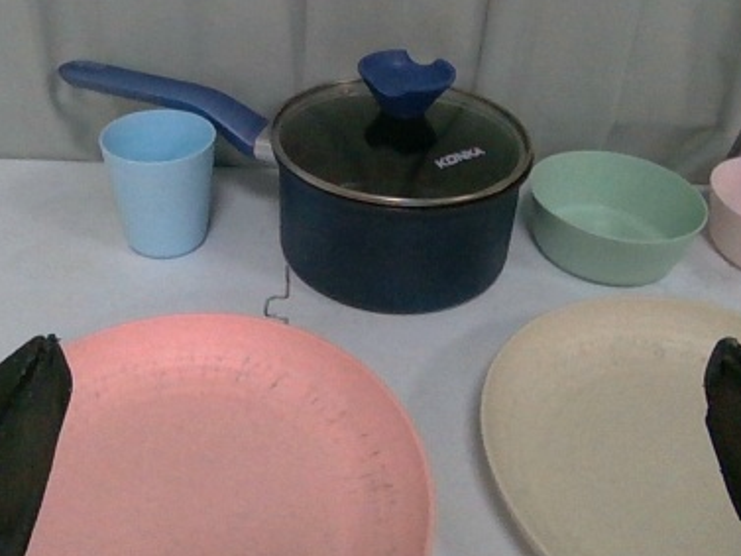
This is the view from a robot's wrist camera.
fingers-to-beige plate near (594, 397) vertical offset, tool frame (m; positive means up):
-0.250
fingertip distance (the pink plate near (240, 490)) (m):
0.314
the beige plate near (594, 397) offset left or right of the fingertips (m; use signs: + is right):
0.155
